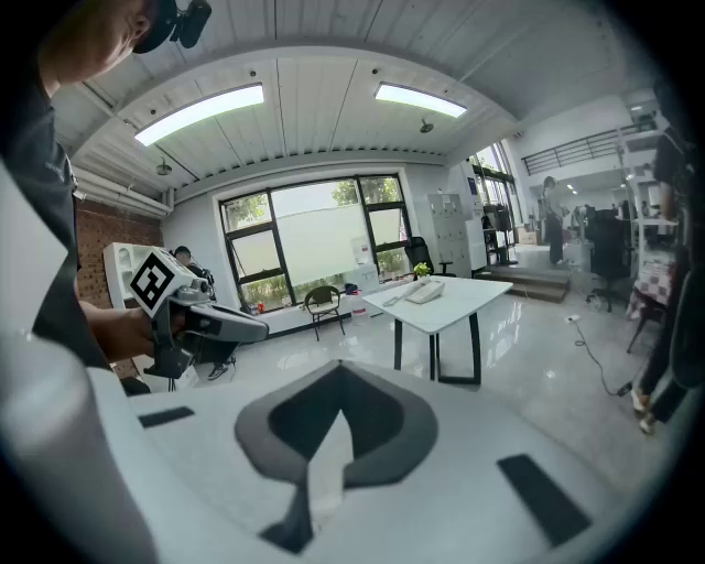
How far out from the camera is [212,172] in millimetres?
1937

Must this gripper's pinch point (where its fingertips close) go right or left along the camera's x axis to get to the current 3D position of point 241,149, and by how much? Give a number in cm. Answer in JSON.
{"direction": "left", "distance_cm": 144.6}

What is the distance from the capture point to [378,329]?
2247 millimetres

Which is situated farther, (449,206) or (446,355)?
(449,206)

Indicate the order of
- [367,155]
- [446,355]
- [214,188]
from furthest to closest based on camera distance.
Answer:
1. [367,155]
2. [214,188]
3. [446,355]

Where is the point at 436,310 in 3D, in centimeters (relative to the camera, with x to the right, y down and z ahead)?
(41.9, 13.3, 70.6)

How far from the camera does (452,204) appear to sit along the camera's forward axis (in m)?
2.754

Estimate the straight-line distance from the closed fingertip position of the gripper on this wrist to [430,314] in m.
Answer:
0.699

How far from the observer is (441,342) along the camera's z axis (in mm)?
1553

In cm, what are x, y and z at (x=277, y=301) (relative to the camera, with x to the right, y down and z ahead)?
(-126.4, 36.9, 292.7)

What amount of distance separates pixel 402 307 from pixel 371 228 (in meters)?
2.583

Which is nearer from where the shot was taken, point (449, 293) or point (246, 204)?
point (449, 293)

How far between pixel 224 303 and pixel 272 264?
41.70 inches

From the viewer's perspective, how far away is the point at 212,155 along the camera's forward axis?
158.6 centimetres

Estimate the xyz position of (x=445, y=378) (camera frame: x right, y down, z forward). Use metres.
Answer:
(0.748, 0.729, 1.036)

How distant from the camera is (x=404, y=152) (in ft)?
9.136

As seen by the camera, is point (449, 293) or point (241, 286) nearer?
point (449, 293)

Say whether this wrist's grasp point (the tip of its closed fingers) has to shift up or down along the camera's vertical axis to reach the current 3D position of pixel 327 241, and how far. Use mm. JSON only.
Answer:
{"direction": "up", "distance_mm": 781}

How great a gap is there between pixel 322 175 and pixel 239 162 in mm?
1425

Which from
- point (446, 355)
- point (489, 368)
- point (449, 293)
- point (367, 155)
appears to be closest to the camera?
point (449, 293)

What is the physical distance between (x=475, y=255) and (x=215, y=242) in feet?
15.999

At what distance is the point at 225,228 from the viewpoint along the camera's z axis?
2.525 meters

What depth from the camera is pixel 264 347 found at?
2387mm

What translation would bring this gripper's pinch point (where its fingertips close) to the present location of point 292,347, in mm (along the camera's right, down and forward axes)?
(-766, 910, 2159)

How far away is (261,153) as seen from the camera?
79.04 inches

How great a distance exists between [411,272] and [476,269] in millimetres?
1423

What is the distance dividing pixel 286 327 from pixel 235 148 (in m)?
2.867
